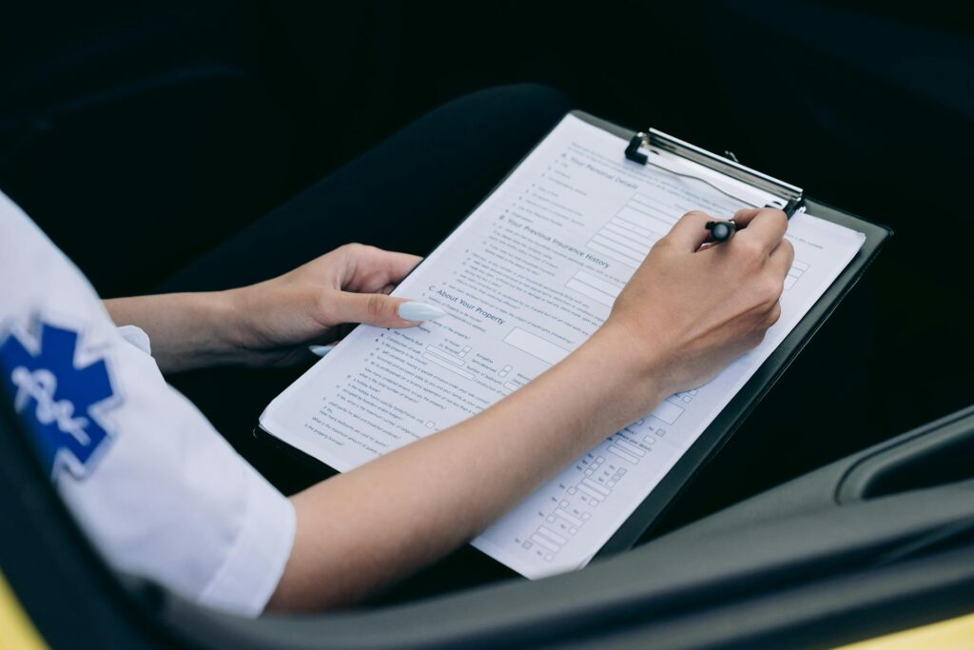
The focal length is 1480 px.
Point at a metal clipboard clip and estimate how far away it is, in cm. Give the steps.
Pixel: (715, 164)
Edge pixels: (633, 136), (803, 197)
Size in the image = sqrt((803 - 633)**2 + (197 - 136)**2) = 181 px
Real size ~ 12.1 cm
Depth = focal length * real size / size in the image = 1480 * 12.1 / 181 = 98.9 cm
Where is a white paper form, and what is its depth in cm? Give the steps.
Pixel: (533, 325)
Edge pixels: (333, 467), (771, 199)
Size in the image = sqrt((771 - 333)**2 + (467 - 199)**2) = 513 px
Real size ~ 31.9 cm
Depth = focal length * real size / size in the image = 1480 * 31.9 / 513 = 92.0 cm
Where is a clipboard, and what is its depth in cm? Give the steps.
Pixel: (770, 364)
Edge pixels: (483, 554), (809, 198)
Size in the image = sqrt((809 - 483)**2 + (554 - 198)**2) = 483 px
Real size ~ 29.5 cm
Depth = focal length * real size / size in the image = 1480 * 29.5 / 483 = 90.4 cm
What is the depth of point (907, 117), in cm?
125.3
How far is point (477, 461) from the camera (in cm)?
81.6
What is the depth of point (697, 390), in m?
0.888
